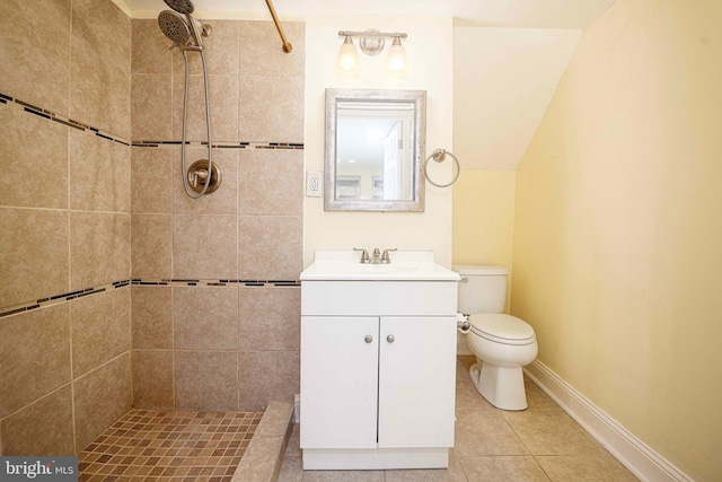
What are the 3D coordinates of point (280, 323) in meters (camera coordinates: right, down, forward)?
(-0.42, 0.42, 1.57)

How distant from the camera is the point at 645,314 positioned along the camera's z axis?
1.23 metres

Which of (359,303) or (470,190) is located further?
(470,190)

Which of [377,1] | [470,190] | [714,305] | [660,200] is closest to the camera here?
[714,305]

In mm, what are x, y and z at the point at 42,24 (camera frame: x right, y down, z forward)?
(-1149, -781, 1098)

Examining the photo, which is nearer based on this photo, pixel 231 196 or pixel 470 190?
pixel 231 196

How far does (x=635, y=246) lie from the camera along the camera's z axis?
50.4 inches

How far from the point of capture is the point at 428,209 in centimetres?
159

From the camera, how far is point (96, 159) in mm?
1334

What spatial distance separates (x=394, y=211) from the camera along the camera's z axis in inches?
62.2

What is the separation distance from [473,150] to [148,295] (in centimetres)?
217

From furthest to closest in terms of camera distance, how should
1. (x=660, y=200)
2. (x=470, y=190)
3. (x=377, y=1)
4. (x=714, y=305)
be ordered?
(x=470, y=190) > (x=377, y=1) > (x=660, y=200) > (x=714, y=305)

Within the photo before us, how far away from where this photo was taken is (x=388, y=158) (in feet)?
5.15

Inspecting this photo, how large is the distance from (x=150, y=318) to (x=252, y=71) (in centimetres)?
136

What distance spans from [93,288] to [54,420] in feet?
1.65

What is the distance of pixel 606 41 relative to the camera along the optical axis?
57.2 inches

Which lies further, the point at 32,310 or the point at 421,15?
the point at 421,15

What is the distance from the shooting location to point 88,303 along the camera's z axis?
51.4 inches

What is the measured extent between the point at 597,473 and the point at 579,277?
86cm

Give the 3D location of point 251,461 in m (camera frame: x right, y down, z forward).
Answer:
(-0.42, 0.85, 1.17)

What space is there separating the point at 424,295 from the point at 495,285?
1127 millimetres

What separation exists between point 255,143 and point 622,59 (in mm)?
1742

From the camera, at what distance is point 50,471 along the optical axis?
1036mm
